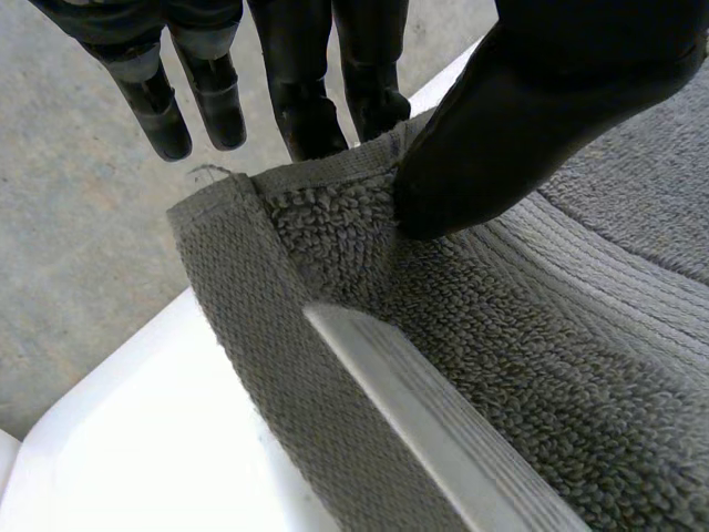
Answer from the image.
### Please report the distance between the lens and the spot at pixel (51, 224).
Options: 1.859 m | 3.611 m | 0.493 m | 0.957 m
0.493 m

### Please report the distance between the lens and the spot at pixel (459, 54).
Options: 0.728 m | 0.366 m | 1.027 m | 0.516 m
0.728 m

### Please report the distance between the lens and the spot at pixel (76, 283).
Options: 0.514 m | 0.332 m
0.514 m

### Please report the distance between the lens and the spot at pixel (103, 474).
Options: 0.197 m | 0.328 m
0.328 m

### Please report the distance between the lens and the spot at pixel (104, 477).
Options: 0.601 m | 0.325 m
0.325 m

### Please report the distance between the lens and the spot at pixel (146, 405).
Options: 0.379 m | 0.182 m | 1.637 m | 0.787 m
0.379 m

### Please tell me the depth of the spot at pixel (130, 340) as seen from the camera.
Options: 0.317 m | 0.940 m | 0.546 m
0.546 m

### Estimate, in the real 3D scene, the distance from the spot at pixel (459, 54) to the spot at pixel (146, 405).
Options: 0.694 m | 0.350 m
0.694 m

